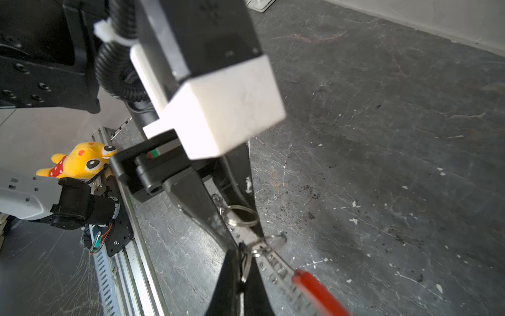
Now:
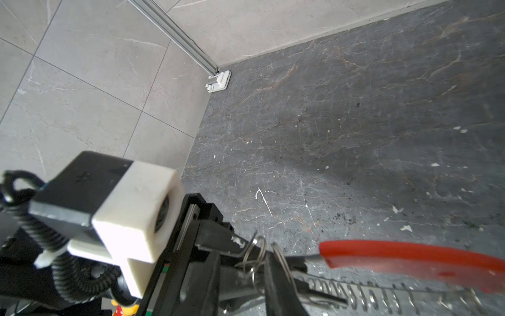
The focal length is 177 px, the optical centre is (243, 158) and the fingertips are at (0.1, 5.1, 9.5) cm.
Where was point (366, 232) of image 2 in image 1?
[321, 209]
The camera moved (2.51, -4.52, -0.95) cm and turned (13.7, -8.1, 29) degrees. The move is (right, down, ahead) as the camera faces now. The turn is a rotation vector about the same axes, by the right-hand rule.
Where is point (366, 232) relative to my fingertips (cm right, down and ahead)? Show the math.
In image 1: (321, 209)
Lens distortion: small
Without the rotation = (321, 209) rotated by (-13.7, 8.1, -29) degrees = (389, 203)
Parallax in y = 203 − 232 = -29 px
Pixels from centre = 203 − 158 = 45 px
Depth = (focal length × move down − pixels from centre × move ahead) ÷ parallax = (177 × (-4.52) − 45 × (-0.95)) ÷ (-29) = (-800.04 − (-42.75)) ÷ (-29) = -757.29 ÷ (-29) = 26.1 cm
Right of the camera ≈ 18.2 cm
Down from the camera ≈ 10.2 cm
From the fingertips = (right, down, depth) − fingertips = (18.2, 10.2, 26.1) − (0.1, 5.1, 9.5) = (18.1, 5.1, 16.6) cm
Would the fingertips close on that exact spot? no
